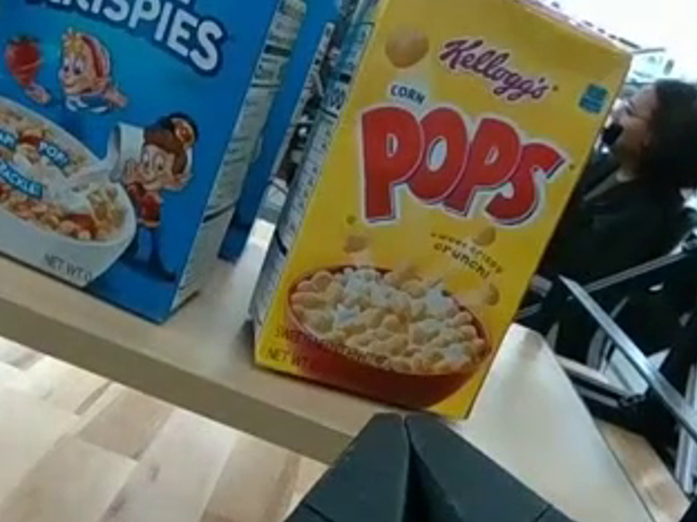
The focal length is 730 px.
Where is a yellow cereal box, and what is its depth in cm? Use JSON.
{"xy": [476, 83], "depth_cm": 20.2}
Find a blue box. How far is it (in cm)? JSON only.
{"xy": [153, 1], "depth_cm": 19.5}
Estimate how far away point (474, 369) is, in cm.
23.2
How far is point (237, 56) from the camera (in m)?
0.20
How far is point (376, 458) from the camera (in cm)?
8.8
